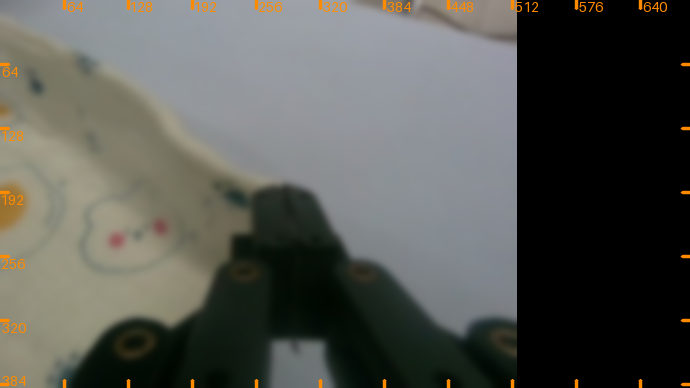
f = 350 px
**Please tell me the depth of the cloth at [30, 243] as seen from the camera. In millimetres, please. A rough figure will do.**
172 millimetres.

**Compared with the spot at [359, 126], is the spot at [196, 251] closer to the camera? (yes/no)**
Yes.

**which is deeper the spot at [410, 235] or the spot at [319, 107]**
The spot at [319, 107].

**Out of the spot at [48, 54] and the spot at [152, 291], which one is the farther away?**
The spot at [48, 54].

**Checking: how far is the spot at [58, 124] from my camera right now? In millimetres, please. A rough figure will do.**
206 millimetres.

